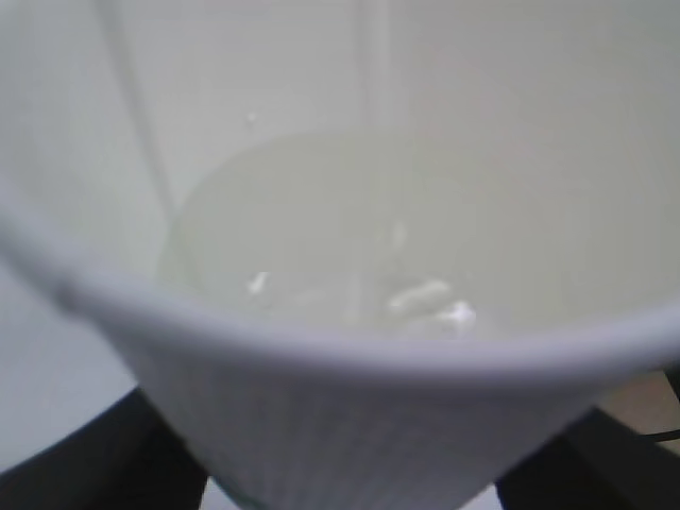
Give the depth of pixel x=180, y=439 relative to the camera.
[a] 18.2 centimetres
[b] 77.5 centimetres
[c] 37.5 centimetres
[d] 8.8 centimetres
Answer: [d]
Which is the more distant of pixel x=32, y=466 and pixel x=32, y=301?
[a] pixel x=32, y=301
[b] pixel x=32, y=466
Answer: [a]
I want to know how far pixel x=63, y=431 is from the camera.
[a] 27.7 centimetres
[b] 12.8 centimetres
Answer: [a]
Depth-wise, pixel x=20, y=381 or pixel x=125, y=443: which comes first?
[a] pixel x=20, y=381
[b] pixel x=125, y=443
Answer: [b]
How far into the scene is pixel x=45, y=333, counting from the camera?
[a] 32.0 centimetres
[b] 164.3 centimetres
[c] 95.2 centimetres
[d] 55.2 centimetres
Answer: [a]
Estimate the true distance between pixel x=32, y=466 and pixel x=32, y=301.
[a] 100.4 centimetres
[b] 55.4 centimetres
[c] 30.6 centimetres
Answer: [c]
